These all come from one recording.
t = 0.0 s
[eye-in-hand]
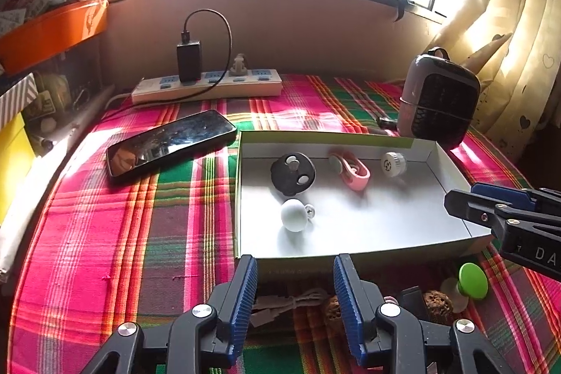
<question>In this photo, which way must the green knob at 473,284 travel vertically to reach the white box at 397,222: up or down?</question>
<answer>up</answer>
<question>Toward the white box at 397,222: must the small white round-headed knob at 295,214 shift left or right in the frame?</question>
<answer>right</answer>
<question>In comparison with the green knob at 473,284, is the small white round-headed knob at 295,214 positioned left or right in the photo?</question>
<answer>left</answer>
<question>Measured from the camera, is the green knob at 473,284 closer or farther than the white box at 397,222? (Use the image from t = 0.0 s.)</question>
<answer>closer</answer>
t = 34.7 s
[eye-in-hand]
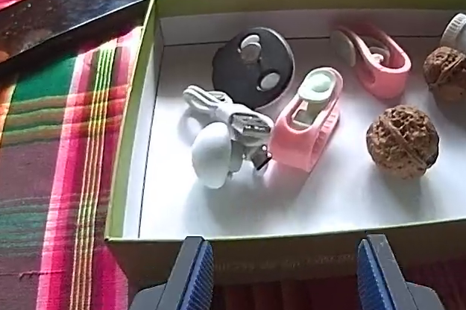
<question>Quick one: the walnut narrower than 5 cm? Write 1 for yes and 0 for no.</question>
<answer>1</answer>
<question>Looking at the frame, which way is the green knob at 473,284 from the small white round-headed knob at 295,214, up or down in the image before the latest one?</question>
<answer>down</answer>
